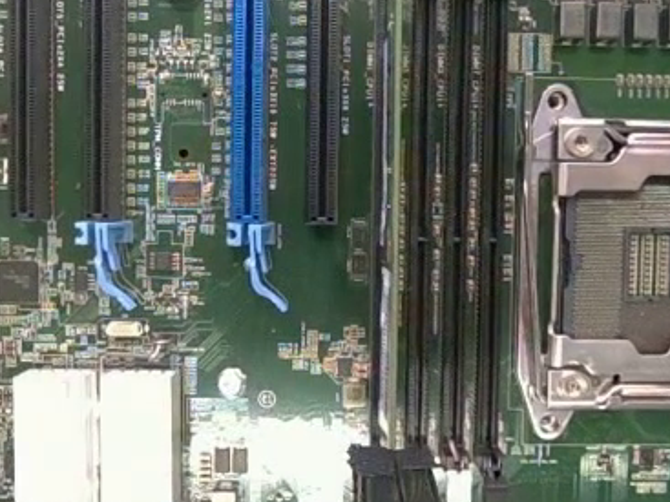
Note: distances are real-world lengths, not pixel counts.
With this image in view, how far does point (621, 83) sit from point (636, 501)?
12.5 cm

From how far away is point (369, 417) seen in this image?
21.2cm

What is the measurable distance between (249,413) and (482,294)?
0.251 ft

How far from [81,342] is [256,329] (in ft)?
0.167

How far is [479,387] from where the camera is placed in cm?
20.9

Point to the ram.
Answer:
[397,165]

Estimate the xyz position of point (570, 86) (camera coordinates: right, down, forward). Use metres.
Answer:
(0.068, -0.048, 0.205)

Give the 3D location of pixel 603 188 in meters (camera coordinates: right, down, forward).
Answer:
(0.076, -0.018, 0.200)

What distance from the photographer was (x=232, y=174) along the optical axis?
201mm

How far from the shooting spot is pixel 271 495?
0.700ft

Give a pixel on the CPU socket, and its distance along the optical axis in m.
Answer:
(654, 254), 0.205 m

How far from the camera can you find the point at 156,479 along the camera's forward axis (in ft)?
0.666

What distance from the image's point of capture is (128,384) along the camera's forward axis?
0.203 meters

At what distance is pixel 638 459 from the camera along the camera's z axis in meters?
0.211

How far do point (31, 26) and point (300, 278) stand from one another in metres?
0.103

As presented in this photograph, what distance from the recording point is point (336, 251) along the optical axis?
0.686 ft
